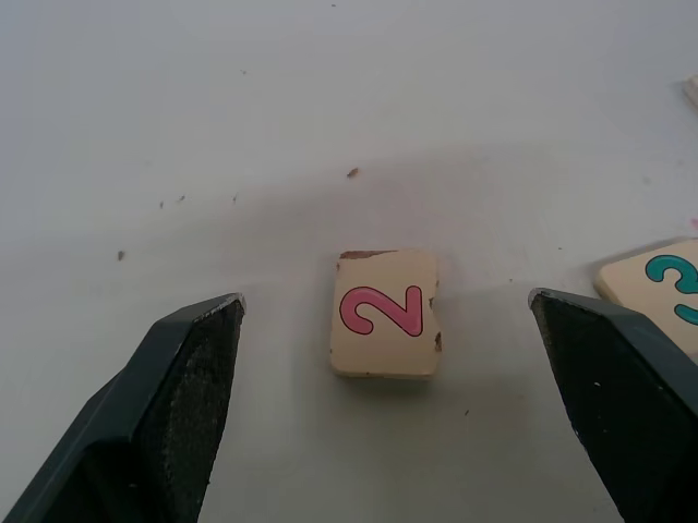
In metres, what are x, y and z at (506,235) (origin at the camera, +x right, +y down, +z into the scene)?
(0.045, -0.007, 0.124)

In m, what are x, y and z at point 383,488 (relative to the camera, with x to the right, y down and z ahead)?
(0.007, 0.049, 0.091)

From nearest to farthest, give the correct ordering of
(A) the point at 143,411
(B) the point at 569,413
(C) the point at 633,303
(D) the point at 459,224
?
(A) the point at 143,411 < (B) the point at 569,413 < (C) the point at 633,303 < (D) the point at 459,224

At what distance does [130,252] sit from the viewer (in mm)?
131

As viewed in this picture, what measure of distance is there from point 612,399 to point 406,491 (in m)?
0.045

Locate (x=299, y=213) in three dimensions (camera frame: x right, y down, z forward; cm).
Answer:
(-1.6, -1.5, 13.4)

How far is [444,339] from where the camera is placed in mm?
108

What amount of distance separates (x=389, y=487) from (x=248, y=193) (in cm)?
9.6

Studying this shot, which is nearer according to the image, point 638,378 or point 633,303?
point 638,378

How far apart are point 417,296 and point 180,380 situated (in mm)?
60

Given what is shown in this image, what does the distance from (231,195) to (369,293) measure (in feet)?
0.201

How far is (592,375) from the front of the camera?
76 millimetres

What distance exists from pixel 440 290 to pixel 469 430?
0.037 meters

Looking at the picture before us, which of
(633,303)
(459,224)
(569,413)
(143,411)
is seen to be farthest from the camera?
(459,224)

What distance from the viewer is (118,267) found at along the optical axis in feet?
0.421

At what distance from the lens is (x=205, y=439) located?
7.4 centimetres

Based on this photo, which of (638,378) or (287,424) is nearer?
(638,378)

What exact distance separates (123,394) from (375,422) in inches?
2.26

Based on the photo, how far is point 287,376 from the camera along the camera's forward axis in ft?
0.347

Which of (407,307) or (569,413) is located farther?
(407,307)

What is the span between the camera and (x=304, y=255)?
125mm

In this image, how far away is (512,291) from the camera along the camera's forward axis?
114mm

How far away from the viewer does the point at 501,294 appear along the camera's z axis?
11.4cm
